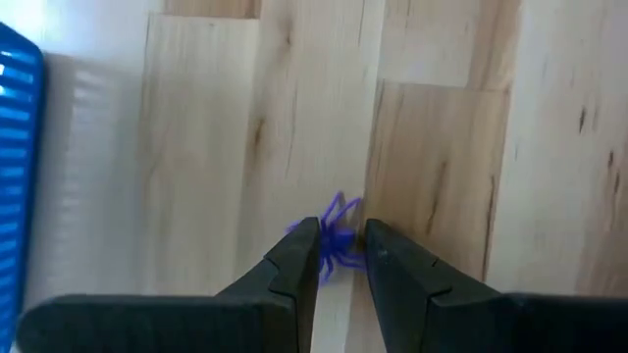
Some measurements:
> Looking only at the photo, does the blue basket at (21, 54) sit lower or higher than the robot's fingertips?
higher
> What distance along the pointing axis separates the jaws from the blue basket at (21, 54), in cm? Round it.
2cm
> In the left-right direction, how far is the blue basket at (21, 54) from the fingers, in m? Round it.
left 0.11m
